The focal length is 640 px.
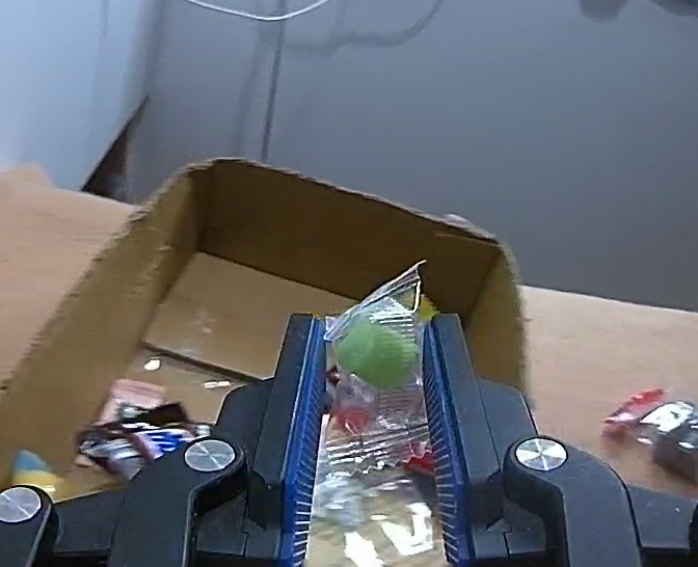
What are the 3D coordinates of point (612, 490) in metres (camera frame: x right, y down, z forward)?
(0.033, 0.028, 0.074)

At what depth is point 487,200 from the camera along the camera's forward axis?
81.0 centimetres

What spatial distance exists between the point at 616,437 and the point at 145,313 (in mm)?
246

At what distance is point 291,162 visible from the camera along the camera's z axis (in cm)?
78.6

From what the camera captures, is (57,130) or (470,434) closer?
(470,434)

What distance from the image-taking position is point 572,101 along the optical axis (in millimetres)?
722

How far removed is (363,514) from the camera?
209mm

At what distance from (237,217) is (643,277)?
0.753 metres

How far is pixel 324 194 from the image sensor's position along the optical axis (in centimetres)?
31.6

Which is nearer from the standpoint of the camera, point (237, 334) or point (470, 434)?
point (470, 434)

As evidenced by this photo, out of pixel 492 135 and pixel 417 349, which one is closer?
pixel 417 349

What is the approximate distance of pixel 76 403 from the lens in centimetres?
22.7

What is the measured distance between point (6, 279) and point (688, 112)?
781 mm

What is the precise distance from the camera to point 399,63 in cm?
70.2

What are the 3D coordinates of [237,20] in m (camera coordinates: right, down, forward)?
(-0.130, -0.294, 0.673)

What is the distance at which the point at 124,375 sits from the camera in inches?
10.57

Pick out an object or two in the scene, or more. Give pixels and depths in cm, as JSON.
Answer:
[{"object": "round green candy", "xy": [382, 354], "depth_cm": 12.0}]

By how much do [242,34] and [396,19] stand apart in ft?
0.583
